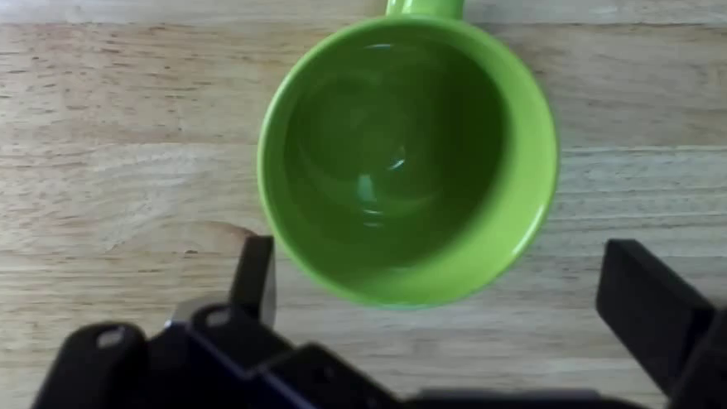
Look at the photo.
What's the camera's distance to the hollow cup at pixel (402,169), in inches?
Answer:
Around 10.1in
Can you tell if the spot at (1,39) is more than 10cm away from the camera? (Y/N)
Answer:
Y
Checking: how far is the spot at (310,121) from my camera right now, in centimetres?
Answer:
Around 24.7cm
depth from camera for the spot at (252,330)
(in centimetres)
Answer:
Around 11.2cm
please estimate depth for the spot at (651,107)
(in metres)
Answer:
Around 0.267m
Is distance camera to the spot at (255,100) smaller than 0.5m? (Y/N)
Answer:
Y
